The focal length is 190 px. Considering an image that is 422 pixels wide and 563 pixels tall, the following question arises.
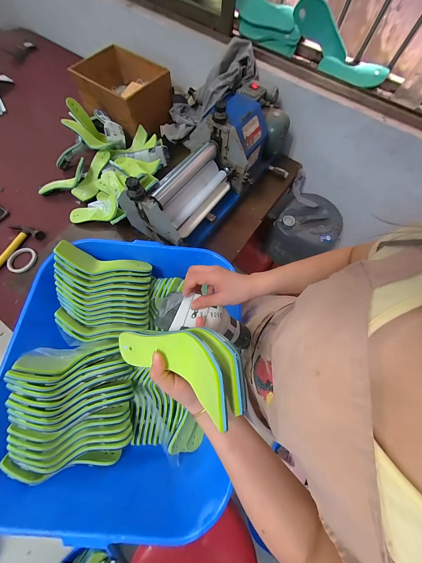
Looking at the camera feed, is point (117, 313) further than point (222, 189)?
No

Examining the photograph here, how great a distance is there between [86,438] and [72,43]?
6.295 ft

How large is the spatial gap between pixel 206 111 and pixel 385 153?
0.695 metres

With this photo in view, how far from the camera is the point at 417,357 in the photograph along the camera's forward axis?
14.8 cm

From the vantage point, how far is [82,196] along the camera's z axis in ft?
2.418

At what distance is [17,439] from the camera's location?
1.277ft

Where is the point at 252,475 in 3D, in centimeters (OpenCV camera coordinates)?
(5.3, 24.8, 24.7)

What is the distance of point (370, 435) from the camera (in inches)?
5.63

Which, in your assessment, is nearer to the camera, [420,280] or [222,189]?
[420,280]

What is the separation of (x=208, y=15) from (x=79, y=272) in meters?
1.044

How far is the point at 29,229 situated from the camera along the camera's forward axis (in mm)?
687

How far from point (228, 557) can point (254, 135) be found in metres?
1.409

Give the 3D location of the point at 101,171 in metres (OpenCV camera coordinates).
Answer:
(-0.425, -0.430, 0.750)

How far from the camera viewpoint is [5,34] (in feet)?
3.167

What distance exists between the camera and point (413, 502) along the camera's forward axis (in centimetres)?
11.9

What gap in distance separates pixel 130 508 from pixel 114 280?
0.476m

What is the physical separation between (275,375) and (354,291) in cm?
13.0

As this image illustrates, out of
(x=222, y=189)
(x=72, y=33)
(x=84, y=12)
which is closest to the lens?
(x=222, y=189)

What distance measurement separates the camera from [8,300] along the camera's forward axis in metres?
0.644

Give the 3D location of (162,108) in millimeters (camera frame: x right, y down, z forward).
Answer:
(-219, -787, 879)

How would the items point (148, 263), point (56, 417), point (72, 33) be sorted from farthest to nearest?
point (72, 33), point (148, 263), point (56, 417)

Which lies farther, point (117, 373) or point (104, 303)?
point (104, 303)

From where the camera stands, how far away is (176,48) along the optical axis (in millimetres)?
856
